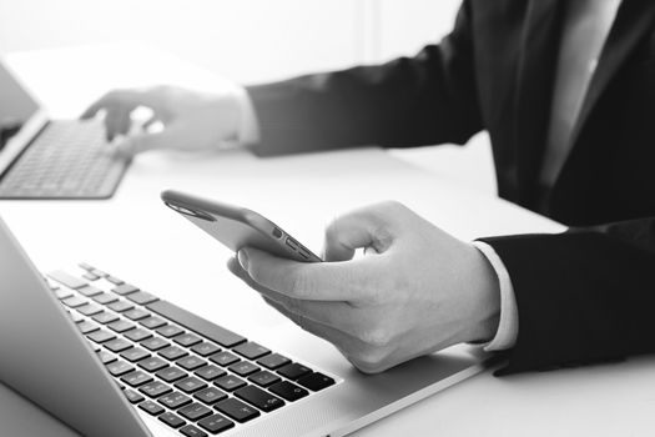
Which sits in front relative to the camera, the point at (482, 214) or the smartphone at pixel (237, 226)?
The smartphone at pixel (237, 226).
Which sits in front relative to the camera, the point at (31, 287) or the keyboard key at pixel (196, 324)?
The point at (31, 287).
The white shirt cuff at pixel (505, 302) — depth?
83.8 cm.
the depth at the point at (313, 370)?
81.2 cm.
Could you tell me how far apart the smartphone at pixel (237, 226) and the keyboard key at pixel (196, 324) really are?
12.8 cm.
